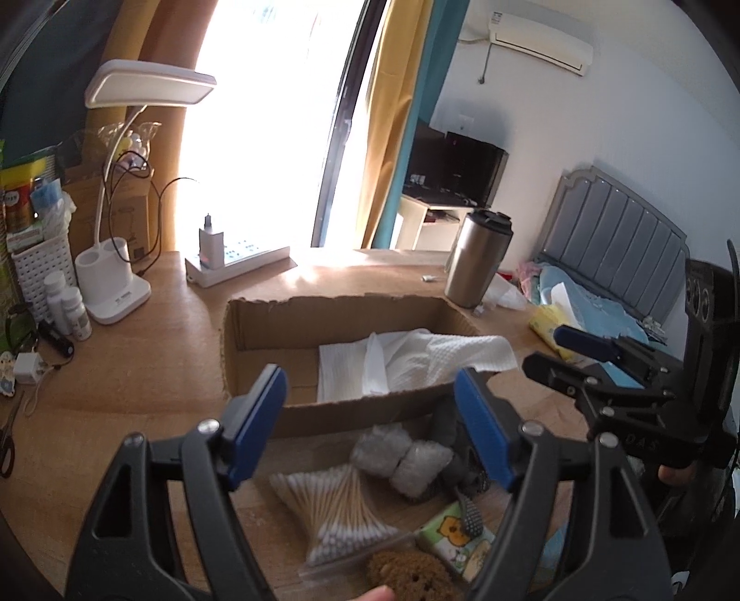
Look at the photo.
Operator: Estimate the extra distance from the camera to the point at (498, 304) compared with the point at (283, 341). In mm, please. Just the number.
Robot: 221
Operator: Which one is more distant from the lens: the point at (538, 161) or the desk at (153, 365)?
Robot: point at (538, 161)
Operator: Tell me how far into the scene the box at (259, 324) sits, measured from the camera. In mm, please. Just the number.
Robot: 277
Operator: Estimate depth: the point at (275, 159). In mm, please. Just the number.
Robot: 1109
